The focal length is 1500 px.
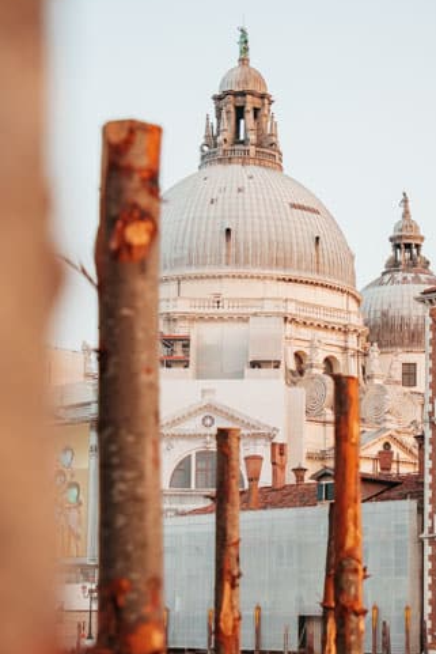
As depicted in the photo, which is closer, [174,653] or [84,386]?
[174,653]

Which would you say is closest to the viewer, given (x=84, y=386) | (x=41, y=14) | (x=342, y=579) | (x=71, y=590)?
(x=41, y=14)

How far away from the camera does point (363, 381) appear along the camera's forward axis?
1995 inches

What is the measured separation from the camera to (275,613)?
28994mm

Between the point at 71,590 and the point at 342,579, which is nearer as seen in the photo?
the point at 342,579

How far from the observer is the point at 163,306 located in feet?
165

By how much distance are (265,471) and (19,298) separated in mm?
39853

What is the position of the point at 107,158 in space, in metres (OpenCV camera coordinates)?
(-0.19, -0.28, 2.57)

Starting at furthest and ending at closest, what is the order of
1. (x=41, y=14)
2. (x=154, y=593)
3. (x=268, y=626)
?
(x=268, y=626) > (x=154, y=593) > (x=41, y=14)

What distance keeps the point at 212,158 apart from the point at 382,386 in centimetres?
1357

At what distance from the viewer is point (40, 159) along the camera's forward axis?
2.26 feet

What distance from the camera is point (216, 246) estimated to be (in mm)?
51377

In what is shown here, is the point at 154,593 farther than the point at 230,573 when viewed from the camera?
No

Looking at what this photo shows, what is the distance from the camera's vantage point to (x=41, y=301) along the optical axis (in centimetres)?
68

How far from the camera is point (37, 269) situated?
26.7 inches

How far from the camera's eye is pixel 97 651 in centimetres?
230

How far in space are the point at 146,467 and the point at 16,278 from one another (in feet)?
5.39

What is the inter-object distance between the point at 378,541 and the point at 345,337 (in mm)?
24965

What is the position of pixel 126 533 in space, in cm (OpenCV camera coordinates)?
(-14, 31, 225)

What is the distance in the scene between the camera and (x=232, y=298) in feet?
164

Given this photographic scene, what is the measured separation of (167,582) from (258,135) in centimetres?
2895

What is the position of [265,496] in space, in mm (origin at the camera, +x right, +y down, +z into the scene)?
(1008, 3605, 31816)

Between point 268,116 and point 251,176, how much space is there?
409 centimetres
